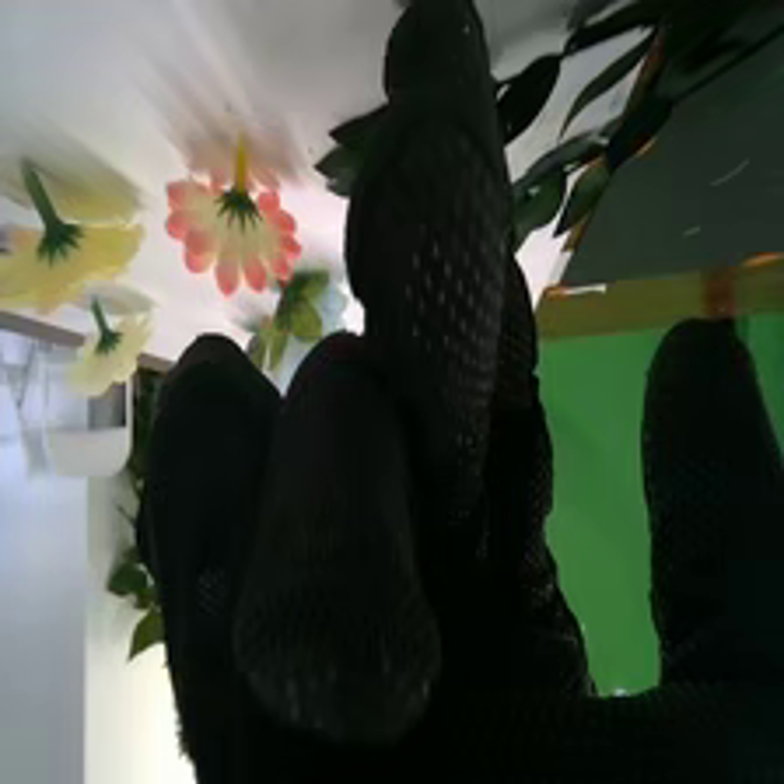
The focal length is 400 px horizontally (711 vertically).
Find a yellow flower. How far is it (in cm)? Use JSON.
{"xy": [106, 358], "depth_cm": 20.8}
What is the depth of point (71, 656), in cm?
236.7
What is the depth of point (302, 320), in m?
0.192
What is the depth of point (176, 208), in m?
0.114
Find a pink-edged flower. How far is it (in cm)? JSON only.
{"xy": [239, 236], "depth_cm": 11.8}
